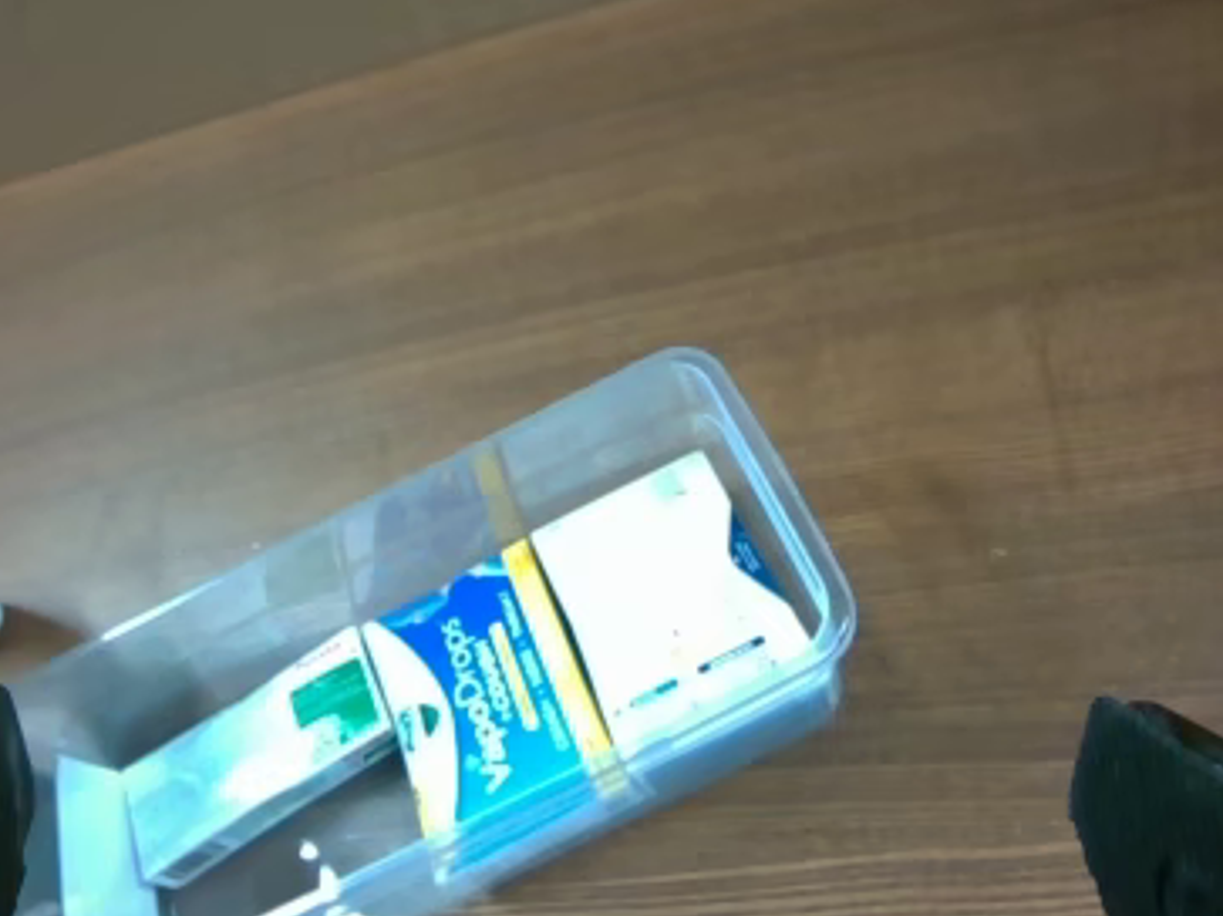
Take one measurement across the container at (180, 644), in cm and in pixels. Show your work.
True size ≈ 15.4 cm
Edge pixels: (310, 526), (491, 887)
Size in pixels = √((491 − 310)² + (887 − 526)²) = 404 px
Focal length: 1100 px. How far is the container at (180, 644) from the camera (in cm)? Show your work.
Distance = focal length × true size / size in pixels = 1100 × 15.4 / 404 = 41.9 cm
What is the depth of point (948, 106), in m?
0.561
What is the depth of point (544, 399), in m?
0.542
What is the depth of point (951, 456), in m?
0.459
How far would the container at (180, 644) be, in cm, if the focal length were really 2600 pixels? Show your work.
Distance = focal length × true size / size in pixels = 2600 × 15.4 / 404 = 99.1 cm
